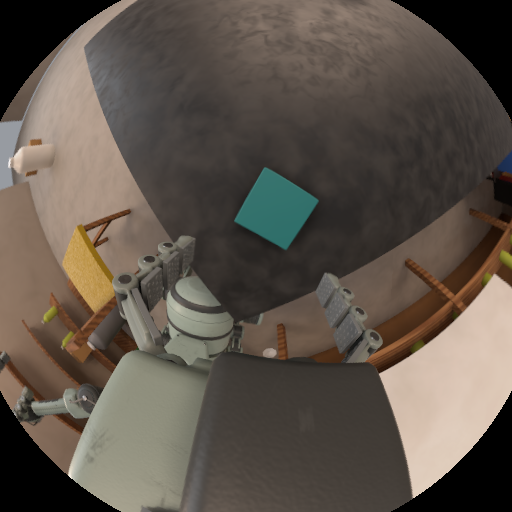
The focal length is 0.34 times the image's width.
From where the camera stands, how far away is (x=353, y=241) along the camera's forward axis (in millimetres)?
253

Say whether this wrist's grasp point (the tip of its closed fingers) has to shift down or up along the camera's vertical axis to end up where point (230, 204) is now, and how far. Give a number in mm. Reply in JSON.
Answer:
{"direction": "up", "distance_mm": 83}

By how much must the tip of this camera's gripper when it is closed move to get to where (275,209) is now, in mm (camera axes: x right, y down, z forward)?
(23, -72, 77)

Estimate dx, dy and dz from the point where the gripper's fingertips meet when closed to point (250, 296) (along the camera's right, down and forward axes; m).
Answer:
(-0.013, 0.063, 0.156)

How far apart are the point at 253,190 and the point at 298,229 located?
0.082m

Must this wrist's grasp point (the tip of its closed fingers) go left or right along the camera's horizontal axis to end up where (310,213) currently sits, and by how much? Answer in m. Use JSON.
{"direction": "right", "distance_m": 0.072}

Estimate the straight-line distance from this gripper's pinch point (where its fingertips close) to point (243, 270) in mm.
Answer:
137

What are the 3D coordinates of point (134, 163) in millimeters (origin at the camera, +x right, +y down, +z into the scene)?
(-202, -154, 212)

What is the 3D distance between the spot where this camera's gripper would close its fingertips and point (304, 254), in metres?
0.139

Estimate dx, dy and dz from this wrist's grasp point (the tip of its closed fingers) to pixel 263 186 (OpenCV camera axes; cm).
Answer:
(0.7, -10.0, 6.5)

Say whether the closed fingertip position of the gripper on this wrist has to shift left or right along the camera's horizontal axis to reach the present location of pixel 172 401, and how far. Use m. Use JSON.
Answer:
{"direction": "left", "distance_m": 0.021}

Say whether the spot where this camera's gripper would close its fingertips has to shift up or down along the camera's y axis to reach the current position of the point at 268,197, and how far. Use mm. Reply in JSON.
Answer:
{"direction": "up", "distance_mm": 86}

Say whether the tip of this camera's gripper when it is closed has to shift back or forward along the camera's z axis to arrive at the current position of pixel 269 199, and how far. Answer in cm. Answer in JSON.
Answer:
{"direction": "forward", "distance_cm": 7.2}

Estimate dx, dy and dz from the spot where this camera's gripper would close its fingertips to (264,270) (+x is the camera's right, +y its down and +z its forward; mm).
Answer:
(11, 14, 132)

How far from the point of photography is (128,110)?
16.7cm

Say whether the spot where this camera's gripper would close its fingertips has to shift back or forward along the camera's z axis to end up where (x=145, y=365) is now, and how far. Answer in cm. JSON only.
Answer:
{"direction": "back", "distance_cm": 11.9}

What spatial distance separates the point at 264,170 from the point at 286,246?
11.0 centimetres

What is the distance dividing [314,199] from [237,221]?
0.110 metres

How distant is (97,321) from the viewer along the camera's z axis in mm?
511

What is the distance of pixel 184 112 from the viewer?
18.1 cm
